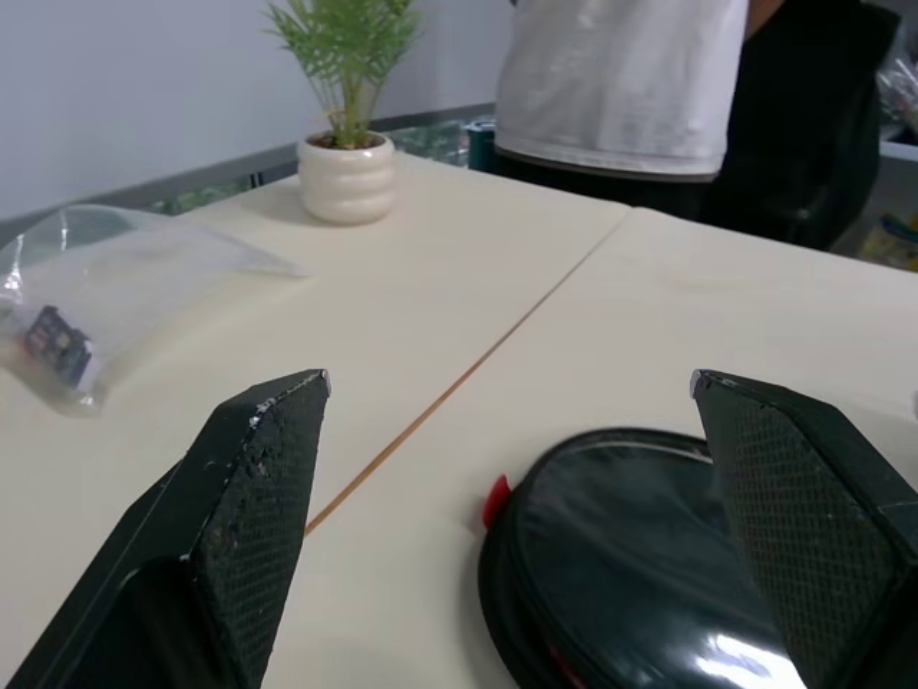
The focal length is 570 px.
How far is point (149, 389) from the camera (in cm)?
34.7
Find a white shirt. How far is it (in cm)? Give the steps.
Pixel: (617, 85)
Edge pixels: (503, 69), (733, 90)
Size in the image = sqrt((733 - 503)^2 + (90 - 69)^2) = 231 px
True size: about 35.0 cm
Depth = focal length * true size / size in the image = 570 * 35.0 / 231 = 86.4 cm
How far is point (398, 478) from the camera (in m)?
0.294
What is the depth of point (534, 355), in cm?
40.0
